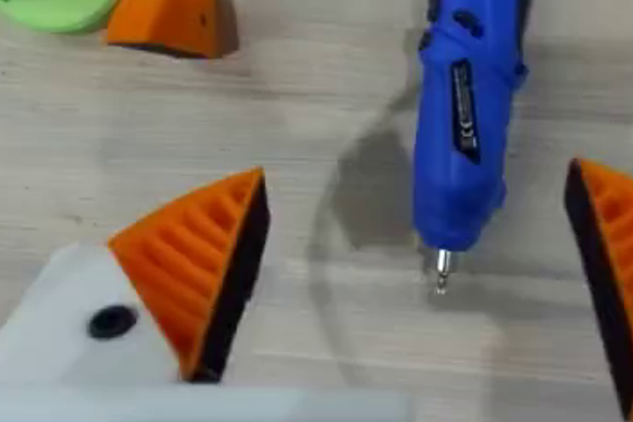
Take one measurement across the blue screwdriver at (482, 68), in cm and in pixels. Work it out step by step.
Physical size ≈ 5.4 cm
Edge pixels: (424, 66), (526, 71)
Apparent size = √((526 - 424)² + (71 - 66)²) = 102 px
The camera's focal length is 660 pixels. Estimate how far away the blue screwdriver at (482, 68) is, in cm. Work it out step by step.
Depth = focal length · physical size / apparent size = 660 · 5.4 / 102 = 34.9 cm
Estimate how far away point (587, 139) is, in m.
0.361
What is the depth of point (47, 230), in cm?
38.2
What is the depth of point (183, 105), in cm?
37.3
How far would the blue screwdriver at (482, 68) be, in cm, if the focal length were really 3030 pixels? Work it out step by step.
Depth = focal length · physical size / apparent size = 3030 · 5.4 / 102 = 160.4 cm
